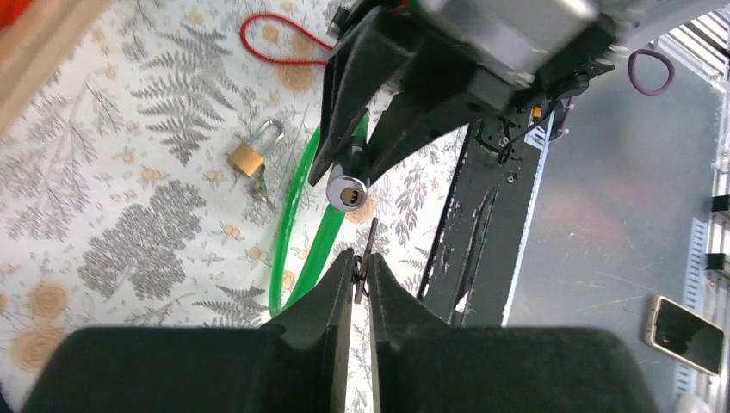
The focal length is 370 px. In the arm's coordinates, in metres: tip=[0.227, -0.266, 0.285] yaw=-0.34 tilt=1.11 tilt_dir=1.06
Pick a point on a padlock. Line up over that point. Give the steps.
Padlock: at (244, 159)
Spot straight below the gripper: (282, 277)
Offset right in the image: about -0.047 m
Offset up in the image: about 0.121 m
Image right, in the arm's axes = (cos(yaw), sin(yaw)) = (cos(-0.34), sin(-0.34)) = (0.943, -0.333)
Image up, in the arm's axes = (-sin(yaw), cos(yaw)) = (0.333, 0.943)
Move = offset right * image right + offset up * image up = -0.047 * (0.943, -0.333) + 0.121 * (0.333, 0.943) = (-0.004, 0.130) m
Goal = tip + move = (0.227, -0.266) + (-0.004, 0.130) = (0.223, -0.136) m
Distance to move = sqrt((-0.004)^2 + 0.130^2) = 0.130 m
Lined up already (within 0.02 m)? 0.130 >= 0.02, so no
